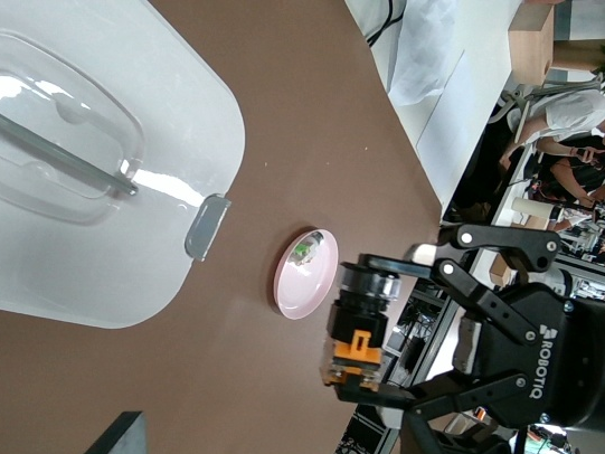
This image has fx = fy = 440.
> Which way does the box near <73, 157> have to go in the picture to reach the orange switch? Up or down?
Down
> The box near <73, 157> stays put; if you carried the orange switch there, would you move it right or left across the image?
Left
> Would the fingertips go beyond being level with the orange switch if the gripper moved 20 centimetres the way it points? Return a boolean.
True
